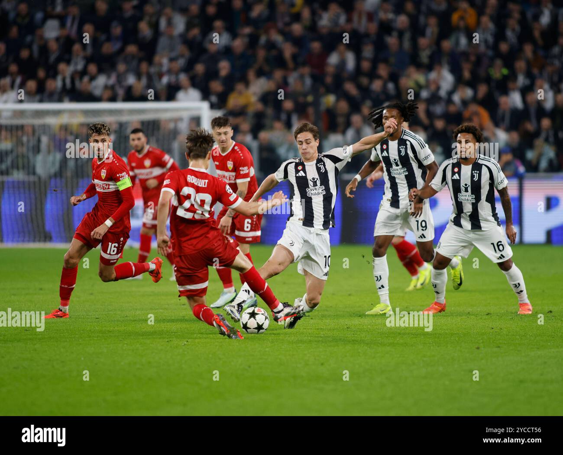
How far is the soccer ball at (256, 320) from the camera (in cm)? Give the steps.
Edge pixels: (239, 320), (269, 320)
Physical size ≈ 26.7 cm
Size in the image = 269 - 239 = 30 px
Focal length ≈ 790 px
Depth = focal length * physical size / size in the image = 790 * 26.7 / 30 = 703.1 cm
